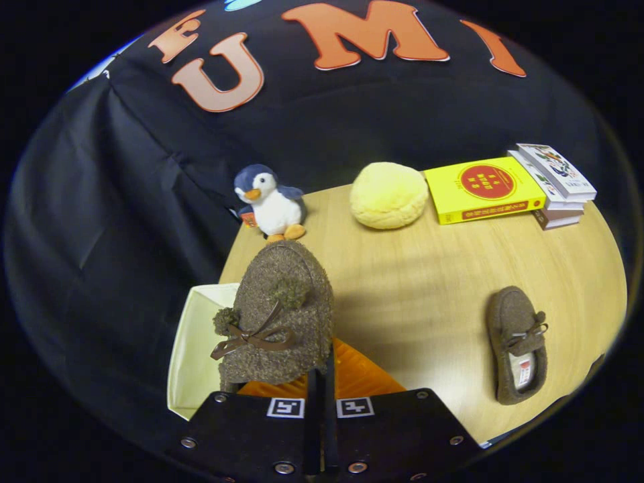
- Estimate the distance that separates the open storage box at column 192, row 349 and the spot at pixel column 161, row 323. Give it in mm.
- Around 525 millimetres.
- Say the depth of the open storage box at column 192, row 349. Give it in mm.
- 260 millimetres, roughly.
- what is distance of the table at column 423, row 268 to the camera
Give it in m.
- Its depth is about 0.377 metres.
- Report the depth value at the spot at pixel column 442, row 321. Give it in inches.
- Somewhere near 11.9 inches.
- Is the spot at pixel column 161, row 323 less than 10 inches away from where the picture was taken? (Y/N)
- N
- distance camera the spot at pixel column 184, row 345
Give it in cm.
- Close to 25.1 centimetres.
